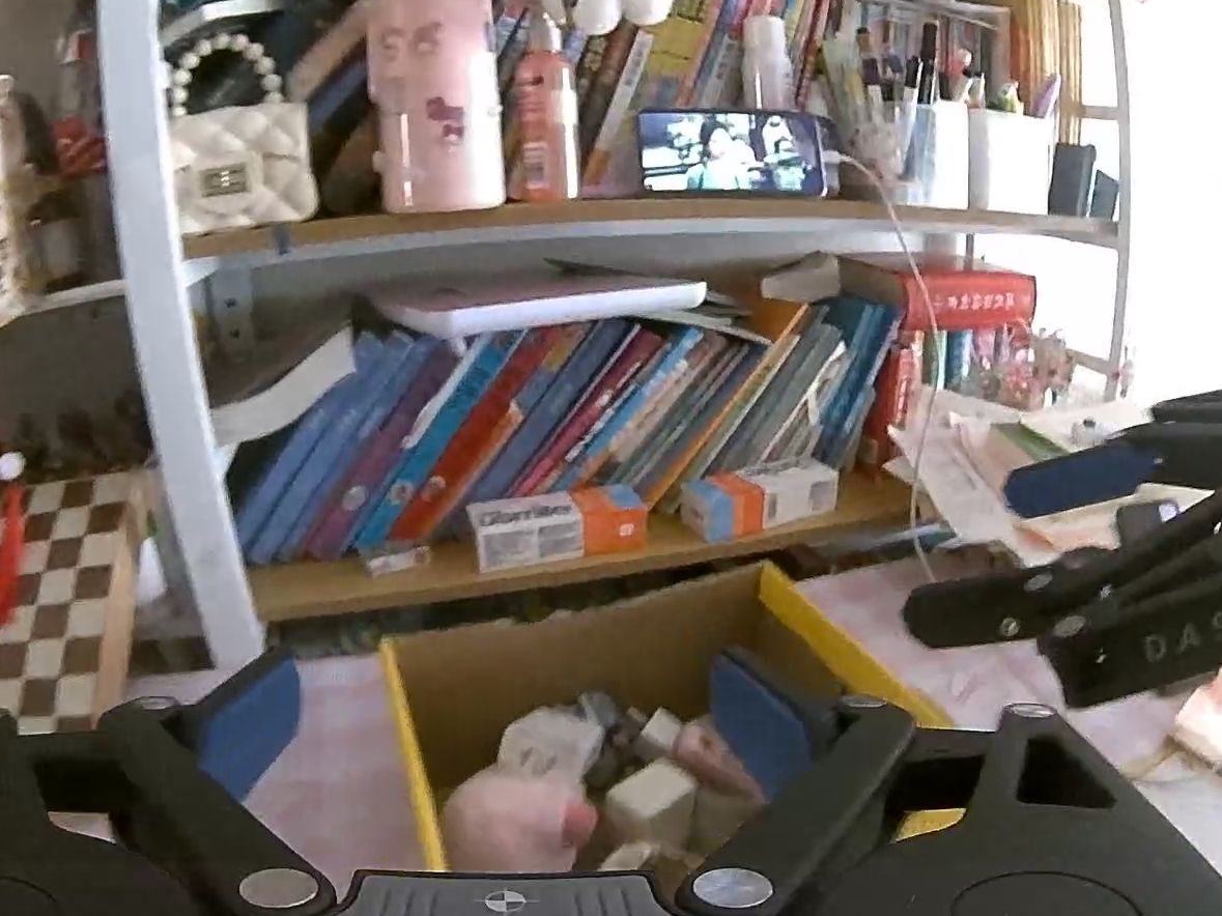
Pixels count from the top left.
If this photo were flipped left-to-right, would the bookshelf at (871, 505) be to the left or right of the pink plush toy at (503, 823)?
left

If the bookshelf at (871, 505) and the pink plush toy at (503, 823) swapped places, would the bookshelf at (871, 505) look smaller to the camera afterward?
no

If they were matching objects, which would take up more pixels in this wrist-camera shot, the bookshelf at (871, 505) or the pink plush toy at (503, 823)?
the pink plush toy

If this photo were flipped upside down, would the bookshelf at (871, 505) appear above the pink plush toy at (503, 823)?
no

If the image is given a quarter turn counterclockwise, would the pink plush toy at (503, 823) end up above or below the bookshelf at (871, 505)?
below

